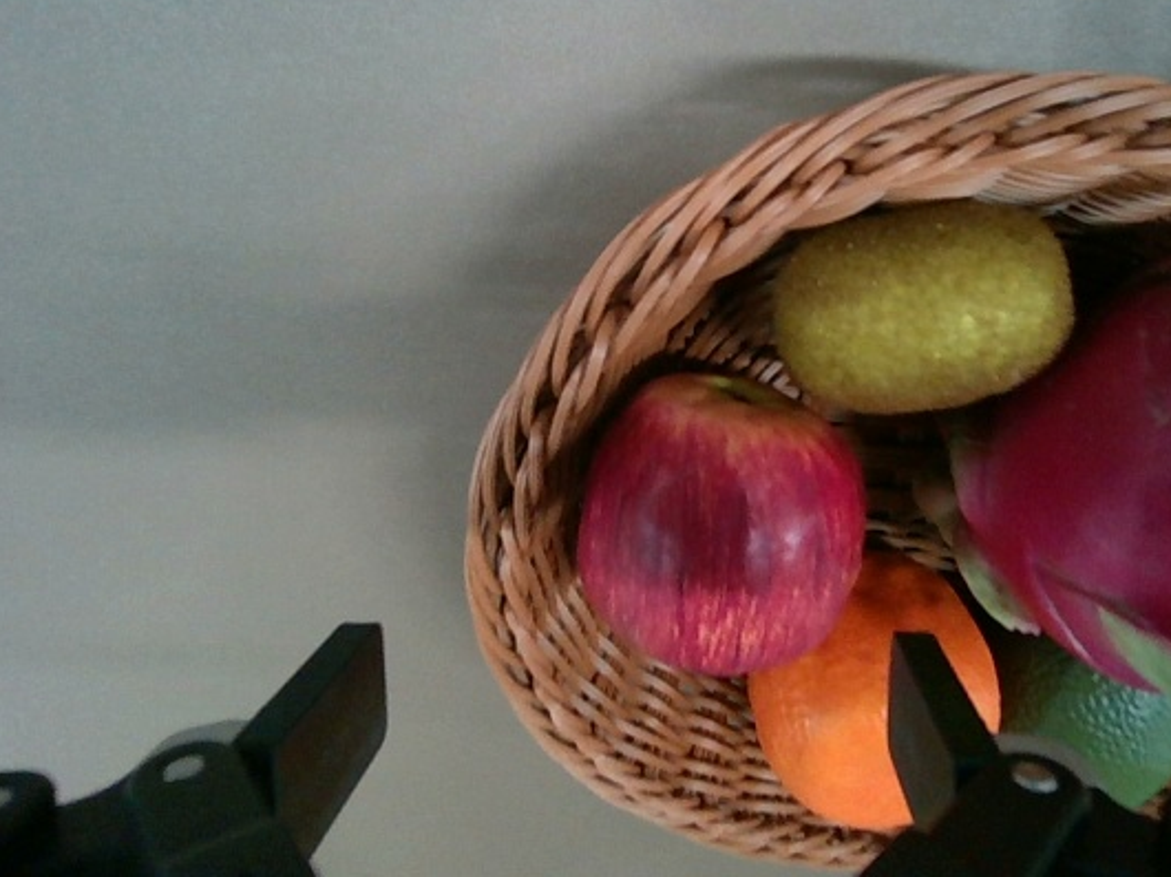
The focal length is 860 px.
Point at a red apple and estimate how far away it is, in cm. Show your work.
Location: (721, 522)
Edge pixels: (700, 675), (745, 380)
Span in pixels = sqrt((745 - 700)^2 + (675 - 380)^2) = 298 px
Actual span ≈ 7.0 cm
Depth = focal length * actual span / span in pixels = 860 * 7.0 / 298 = 20.2 cm
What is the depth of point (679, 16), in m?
0.213
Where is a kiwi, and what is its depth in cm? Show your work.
Location: (924, 305)
Edge pixels: (773, 326), (1073, 288)
Span in pixels = sqrt((1073 - 773)^2 + (326 - 288)^2) = 302 px
Actual span ≈ 6.5 cm
Depth = focal length * actual span / span in pixels = 860 * 6.5 / 302 = 18.5 cm
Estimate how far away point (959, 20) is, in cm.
21.5
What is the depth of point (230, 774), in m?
0.102
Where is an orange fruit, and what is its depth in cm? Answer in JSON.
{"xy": [862, 714], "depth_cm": 22.1}
